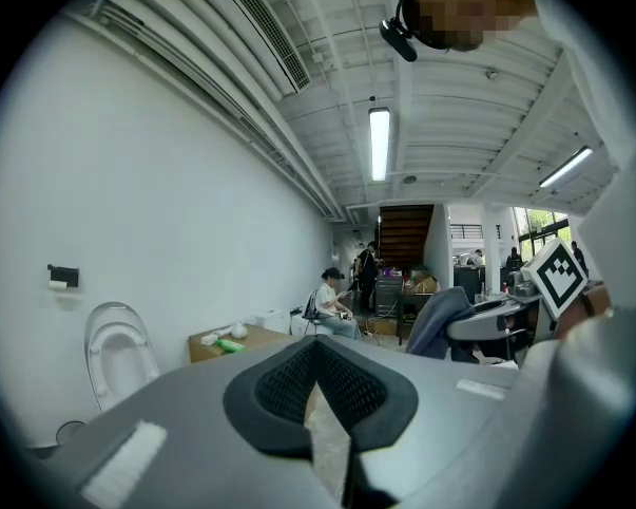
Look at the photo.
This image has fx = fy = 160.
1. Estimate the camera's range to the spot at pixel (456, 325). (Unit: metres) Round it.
Around 0.15 metres.
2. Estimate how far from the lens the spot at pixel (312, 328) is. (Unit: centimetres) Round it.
Around 201 centimetres.
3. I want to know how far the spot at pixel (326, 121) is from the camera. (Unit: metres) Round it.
Around 1.52 metres.
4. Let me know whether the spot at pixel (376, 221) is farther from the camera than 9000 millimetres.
No.
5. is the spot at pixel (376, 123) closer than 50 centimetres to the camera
No.
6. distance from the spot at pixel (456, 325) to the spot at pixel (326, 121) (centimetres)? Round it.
Around 211 centimetres.
